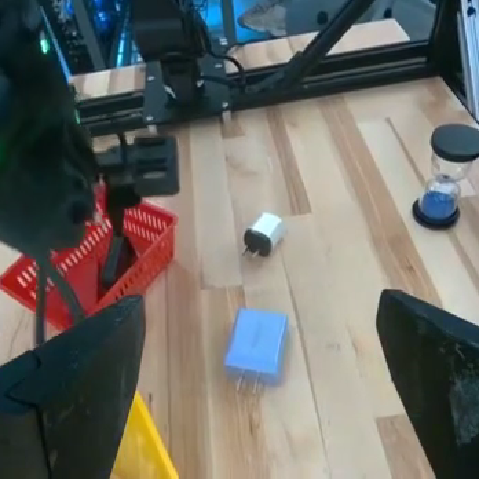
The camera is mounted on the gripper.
- L/R offset to the black-capped hourglass @ <449, 176>: 7.8 inches to the right
- the black-capped hourglass @ <449, 176> depth from viewpoint: 16.4 inches
